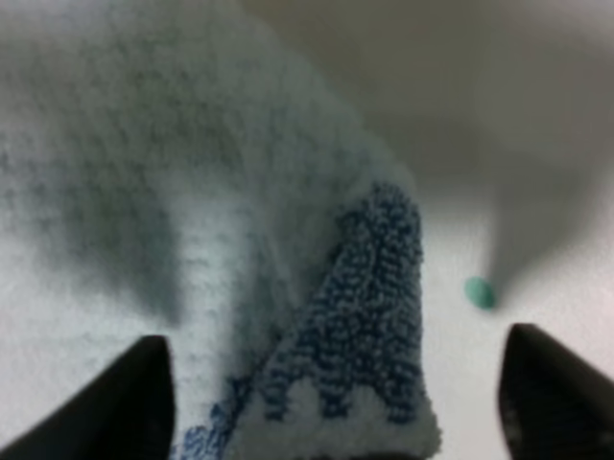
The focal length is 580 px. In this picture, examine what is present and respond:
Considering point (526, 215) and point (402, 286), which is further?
point (526, 215)

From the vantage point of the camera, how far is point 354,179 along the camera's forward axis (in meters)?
0.113

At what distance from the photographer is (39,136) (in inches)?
4.67

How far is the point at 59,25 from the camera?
0.110 metres

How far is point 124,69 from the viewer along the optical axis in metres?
0.112

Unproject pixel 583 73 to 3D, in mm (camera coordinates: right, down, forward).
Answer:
(52, -29, 111)

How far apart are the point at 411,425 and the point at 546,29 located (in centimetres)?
7.6

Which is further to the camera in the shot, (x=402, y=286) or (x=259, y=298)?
(x=259, y=298)

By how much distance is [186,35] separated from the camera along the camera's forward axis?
0.357ft

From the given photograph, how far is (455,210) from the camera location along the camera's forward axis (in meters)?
0.126

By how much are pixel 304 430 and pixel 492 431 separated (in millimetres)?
81

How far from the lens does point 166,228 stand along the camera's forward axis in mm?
126

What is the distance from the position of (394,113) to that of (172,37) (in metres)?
0.046

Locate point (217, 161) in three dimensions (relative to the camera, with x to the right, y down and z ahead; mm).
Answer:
(-18, -13, 119)

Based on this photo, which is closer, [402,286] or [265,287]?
[402,286]

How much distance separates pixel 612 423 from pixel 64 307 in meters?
0.112

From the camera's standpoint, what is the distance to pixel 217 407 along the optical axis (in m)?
0.139

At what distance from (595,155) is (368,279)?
0.055 meters

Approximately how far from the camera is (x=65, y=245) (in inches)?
5.05

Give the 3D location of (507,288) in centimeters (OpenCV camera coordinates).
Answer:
(4.5, 1.4, 13.2)

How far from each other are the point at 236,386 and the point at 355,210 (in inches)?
2.16
